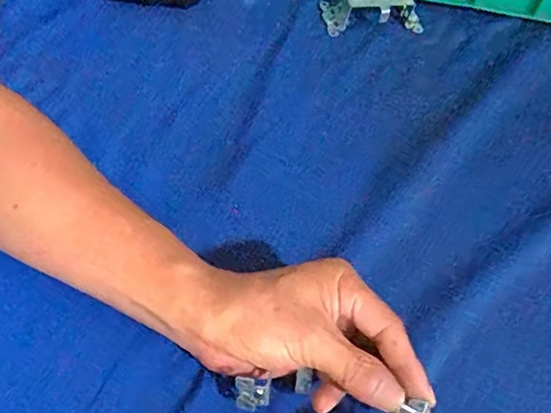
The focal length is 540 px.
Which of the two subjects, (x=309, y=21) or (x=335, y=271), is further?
(x=309, y=21)

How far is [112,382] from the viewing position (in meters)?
0.343

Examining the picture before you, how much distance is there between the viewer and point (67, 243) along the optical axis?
1.075 feet

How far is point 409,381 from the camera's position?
0.967ft

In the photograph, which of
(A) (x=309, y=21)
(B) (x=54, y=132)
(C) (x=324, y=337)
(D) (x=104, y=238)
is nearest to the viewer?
(C) (x=324, y=337)

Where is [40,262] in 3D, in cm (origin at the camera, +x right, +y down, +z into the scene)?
(-15.3, 3.7, 34.3)

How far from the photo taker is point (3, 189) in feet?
1.087

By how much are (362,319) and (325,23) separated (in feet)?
1.253

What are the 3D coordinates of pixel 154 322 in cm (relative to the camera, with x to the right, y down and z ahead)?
(-7.5, 7.2, 32.6)

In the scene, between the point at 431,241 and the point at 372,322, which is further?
the point at 431,241

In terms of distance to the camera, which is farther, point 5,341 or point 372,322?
point 5,341

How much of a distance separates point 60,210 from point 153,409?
0.140 metres

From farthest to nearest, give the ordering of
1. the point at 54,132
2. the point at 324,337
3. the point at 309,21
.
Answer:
the point at 309,21 → the point at 54,132 → the point at 324,337

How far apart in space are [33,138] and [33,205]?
0.153 feet

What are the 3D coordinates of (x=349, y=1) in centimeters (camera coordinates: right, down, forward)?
(7.5, -21.1, 56.9)

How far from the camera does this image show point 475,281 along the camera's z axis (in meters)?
0.581

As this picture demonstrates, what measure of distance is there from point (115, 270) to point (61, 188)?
0.065 metres

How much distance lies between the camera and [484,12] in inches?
24.15

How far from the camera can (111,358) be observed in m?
0.347

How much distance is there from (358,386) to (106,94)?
1.504 feet

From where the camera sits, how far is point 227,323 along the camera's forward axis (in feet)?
0.970

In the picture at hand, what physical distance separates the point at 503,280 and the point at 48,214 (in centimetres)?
45.4

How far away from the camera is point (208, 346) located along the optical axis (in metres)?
0.311
